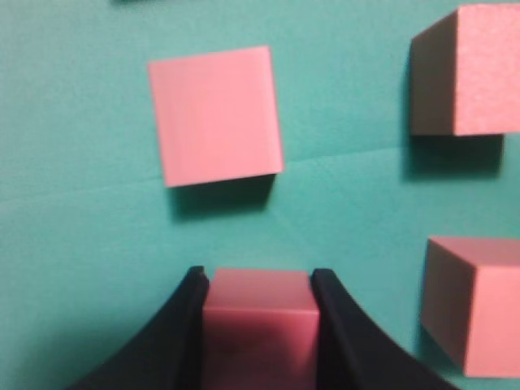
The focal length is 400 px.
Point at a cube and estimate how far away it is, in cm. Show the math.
Position in the image: (214, 97)
Opposite edges: (208, 53), (225, 180)
Apparent size = √((225 − 208)² + (180 − 53)²) = 128 px
Actual size ≈ 3.0 cm
Distance = focal length × actual size ÷ apparent size = 400 × 3.0 ÷ 128 = 9.4 cm
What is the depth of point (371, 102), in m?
0.123
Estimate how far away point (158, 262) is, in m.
0.127
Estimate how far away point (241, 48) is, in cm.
12.0
